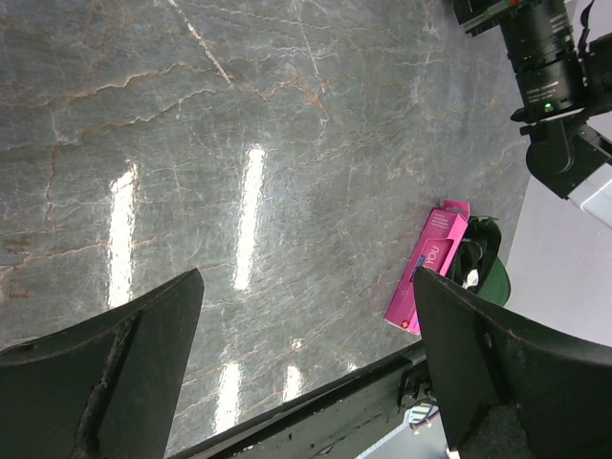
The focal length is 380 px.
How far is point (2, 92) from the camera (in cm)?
17.6
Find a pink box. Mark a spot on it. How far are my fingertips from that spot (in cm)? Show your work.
Where the fingertips would meet: at (307, 277), depth ≈ 14.9 cm
Pink box: at (441, 238), depth ≈ 47.4 cm
Forward = object depth - fingertip depth = 47.4 - 14.9 = 32.5 cm
Right of the fingertips ≈ 16.6 cm
Down from the fingertips ≈ -0.9 cm
Straight-line distance = √(forward² + right² + down²) = √(32.5² + 16.6² + (-0.9)²) = 36.5 cm
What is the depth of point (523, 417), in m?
0.07
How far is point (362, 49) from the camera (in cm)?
33.3
